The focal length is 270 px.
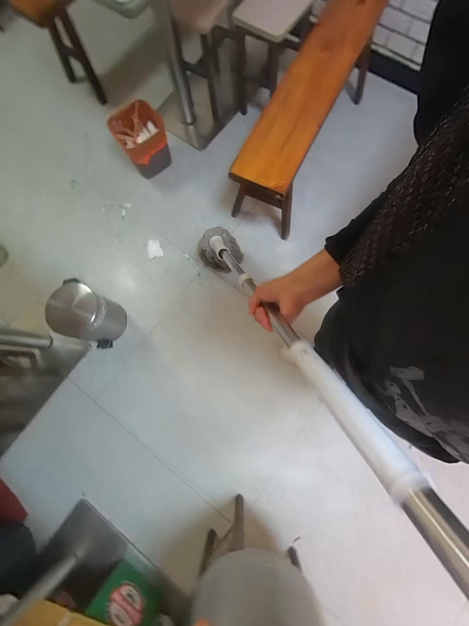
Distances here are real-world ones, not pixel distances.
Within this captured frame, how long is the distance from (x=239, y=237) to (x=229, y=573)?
1.149 meters

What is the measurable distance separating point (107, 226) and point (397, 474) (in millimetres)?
1586

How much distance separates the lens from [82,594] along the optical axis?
1.048 m

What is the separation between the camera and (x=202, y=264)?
1316mm

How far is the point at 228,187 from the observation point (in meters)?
1.455

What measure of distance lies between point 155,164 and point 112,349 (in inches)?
39.56

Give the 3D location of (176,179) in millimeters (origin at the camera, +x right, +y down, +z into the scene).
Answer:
(-334, -774, 1574)

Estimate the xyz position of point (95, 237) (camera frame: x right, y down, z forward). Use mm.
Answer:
(-723, -393, 1410)

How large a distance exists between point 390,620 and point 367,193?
6.753 feet

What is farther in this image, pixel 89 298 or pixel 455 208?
pixel 89 298

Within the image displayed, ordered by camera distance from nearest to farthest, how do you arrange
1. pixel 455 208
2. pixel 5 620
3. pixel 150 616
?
1. pixel 455 208
2. pixel 5 620
3. pixel 150 616

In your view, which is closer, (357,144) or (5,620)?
(5,620)

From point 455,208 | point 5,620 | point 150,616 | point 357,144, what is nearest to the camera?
point 455,208

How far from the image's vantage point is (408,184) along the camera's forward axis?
19.4 centimetres

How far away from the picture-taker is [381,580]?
1.014 meters

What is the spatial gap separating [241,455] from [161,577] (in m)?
0.543

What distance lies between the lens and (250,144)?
110.6 centimetres

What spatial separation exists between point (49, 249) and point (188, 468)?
3.935ft

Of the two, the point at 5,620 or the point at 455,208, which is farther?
the point at 5,620

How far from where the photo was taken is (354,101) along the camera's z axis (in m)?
1.441

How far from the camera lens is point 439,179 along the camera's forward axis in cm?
17.9

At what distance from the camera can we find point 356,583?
1.009m

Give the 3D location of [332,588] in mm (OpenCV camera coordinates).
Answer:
(364, 1024, 1007)
